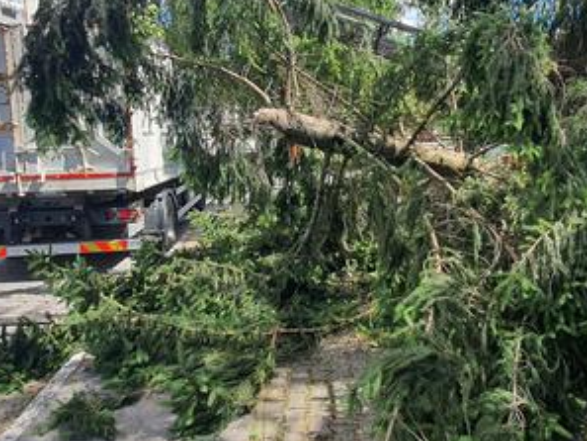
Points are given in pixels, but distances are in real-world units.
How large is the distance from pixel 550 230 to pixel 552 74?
0.99 meters

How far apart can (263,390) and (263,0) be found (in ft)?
9.83

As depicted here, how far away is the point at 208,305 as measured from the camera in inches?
186

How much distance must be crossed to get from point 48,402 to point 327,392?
1.85m

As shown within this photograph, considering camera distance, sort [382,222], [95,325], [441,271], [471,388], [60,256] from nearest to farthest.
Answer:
1. [471,388]
2. [441,271]
3. [382,222]
4. [95,325]
5. [60,256]

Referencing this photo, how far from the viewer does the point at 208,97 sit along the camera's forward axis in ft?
16.0

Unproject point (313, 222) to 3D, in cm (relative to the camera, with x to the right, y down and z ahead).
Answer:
(20, 0, 512)

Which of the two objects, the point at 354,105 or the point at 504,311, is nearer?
the point at 504,311

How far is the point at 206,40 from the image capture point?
4.79 meters

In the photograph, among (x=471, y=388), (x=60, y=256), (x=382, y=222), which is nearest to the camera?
(x=471, y=388)

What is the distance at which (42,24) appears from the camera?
4.04 meters

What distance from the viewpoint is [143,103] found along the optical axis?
4805 millimetres

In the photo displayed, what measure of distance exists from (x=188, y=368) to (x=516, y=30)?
300cm

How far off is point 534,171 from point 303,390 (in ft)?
7.28

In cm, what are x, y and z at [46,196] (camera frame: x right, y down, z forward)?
(-292, -32, 736)

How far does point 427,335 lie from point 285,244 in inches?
111

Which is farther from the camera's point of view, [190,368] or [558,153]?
[190,368]

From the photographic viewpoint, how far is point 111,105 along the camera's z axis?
178 inches

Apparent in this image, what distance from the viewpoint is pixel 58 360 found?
4.87m

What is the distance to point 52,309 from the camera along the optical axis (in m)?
6.60

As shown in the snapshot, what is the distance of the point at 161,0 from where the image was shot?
14.6ft

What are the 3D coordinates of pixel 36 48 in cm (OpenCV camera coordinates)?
(-173, -120, 410)

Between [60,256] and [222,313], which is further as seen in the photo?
[60,256]
